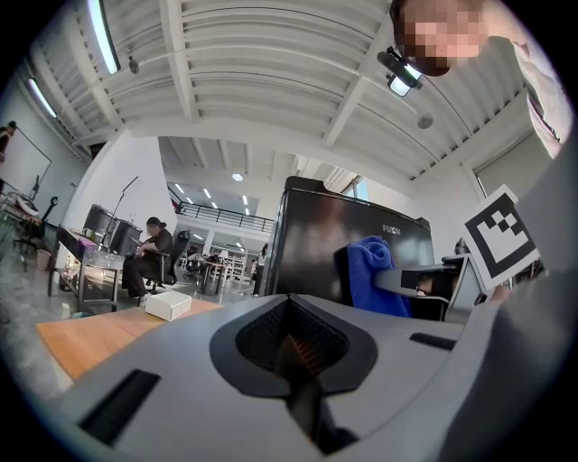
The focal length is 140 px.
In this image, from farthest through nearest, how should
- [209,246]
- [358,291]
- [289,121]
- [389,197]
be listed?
[209,246] → [389,197] → [289,121] → [358,291]

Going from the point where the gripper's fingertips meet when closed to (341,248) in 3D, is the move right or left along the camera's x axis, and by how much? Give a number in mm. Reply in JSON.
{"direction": "right", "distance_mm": 74}

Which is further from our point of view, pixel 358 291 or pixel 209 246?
pixel 209 246

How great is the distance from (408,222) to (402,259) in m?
0.094

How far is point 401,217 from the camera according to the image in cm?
24.1

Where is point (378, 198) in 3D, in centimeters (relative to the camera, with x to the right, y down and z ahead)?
(225.4, -74.1, 297.7)

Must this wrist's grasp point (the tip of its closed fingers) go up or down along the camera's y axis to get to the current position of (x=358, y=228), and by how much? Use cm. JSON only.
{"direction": "up", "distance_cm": 5.3}

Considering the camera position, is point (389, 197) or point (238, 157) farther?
point (238, 157)

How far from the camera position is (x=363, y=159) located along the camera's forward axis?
71.71 inches

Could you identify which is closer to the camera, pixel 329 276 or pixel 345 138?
pixel 329 276

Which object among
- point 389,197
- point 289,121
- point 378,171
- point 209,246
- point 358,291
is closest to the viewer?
point 358,291

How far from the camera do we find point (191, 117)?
126.1 centimetres

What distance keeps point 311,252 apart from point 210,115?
7.562 feet

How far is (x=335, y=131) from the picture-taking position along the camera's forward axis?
1.385m

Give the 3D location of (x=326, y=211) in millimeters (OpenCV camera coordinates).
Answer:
(62, -28, 213)

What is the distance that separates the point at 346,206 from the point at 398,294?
154 millimetres

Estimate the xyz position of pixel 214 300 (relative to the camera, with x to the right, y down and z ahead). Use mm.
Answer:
(-1530, 1494, 2461)

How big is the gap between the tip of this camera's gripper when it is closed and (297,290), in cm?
6.8

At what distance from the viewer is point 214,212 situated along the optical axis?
18.435 ft

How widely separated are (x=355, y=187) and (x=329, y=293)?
5273 millimetres

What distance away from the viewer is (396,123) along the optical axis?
1202 mm

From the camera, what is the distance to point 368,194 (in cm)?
335.4

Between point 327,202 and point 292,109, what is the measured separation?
6.027 feet

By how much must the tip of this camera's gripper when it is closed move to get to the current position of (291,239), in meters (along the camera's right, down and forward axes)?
(-0.003, -0.038, 0.082)

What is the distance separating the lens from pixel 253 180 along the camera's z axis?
5.617 meters

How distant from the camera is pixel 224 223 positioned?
17.650 ft

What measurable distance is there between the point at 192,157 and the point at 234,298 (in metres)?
5.671
